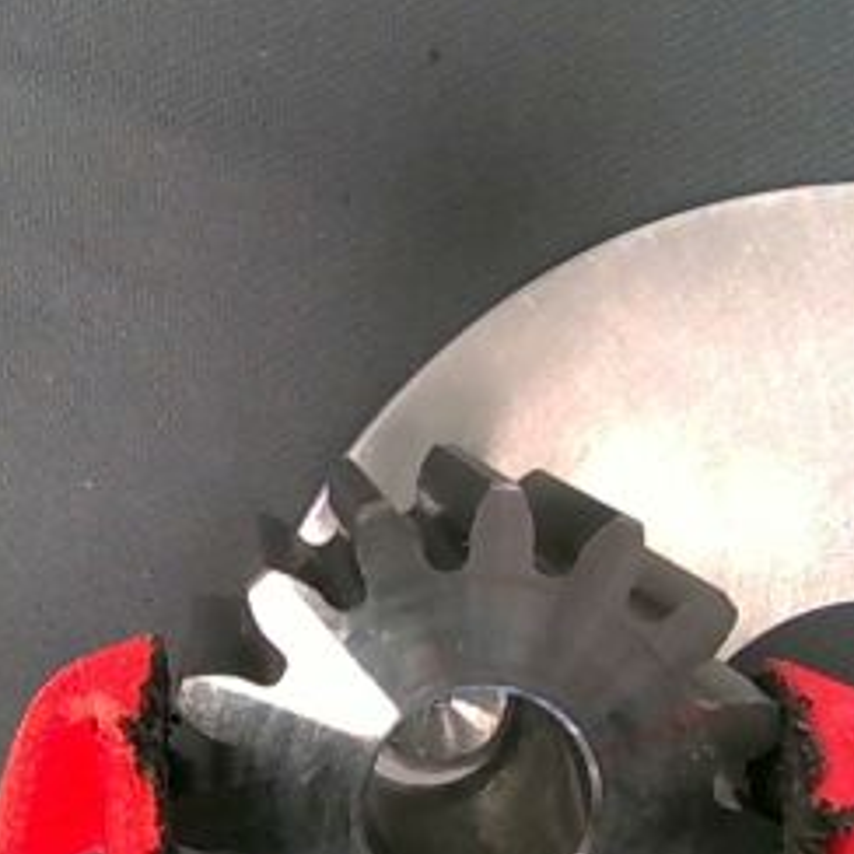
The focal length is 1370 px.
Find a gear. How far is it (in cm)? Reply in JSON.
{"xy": [477, 806], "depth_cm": 9.2}
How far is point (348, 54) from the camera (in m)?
0.146
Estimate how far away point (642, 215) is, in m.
0.147
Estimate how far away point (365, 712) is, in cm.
8.6
